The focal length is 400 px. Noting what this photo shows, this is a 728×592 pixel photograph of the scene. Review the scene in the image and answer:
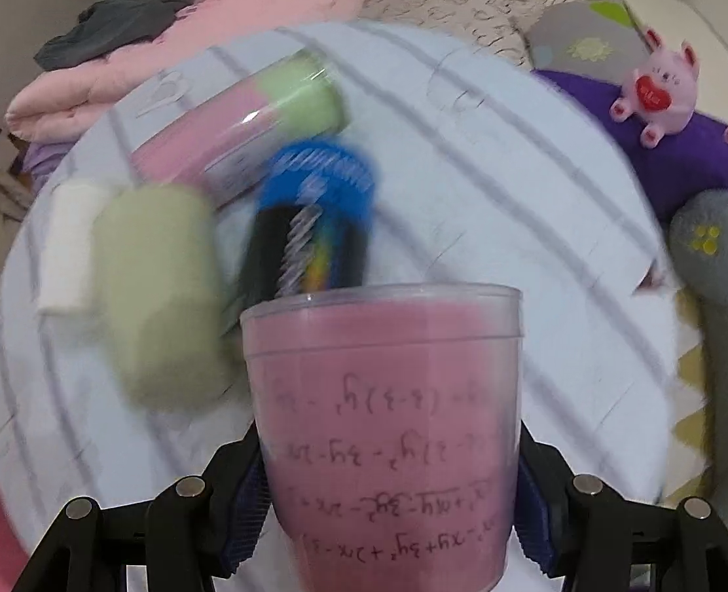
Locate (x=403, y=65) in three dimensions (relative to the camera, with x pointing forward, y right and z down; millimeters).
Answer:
(297, 31, -193)

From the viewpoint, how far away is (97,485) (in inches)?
7.30

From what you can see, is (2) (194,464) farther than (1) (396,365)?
Yes

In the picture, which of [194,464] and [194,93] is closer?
[194,464]

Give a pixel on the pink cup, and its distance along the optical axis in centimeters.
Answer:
(384, 415), 6.6 centimeters

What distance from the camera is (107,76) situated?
2.143ft

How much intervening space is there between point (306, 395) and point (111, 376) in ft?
0.686

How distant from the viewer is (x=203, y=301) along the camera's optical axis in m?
0.176

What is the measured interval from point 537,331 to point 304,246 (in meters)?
0.127

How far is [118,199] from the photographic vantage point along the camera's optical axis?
6.97 inches

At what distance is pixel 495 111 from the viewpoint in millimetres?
266

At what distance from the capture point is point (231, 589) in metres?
0.160

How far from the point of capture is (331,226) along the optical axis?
17.5 centimetres

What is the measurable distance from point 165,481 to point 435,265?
7.67 inches

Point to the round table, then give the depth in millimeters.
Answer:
(558, 264), 213 millimeters

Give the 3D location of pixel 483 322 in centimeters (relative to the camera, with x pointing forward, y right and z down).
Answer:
(7.1, 2.2, 0.5)

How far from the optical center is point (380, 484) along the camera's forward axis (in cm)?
6.6

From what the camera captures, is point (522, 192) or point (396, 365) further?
point (522, 192)

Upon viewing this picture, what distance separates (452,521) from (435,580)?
0.048ft
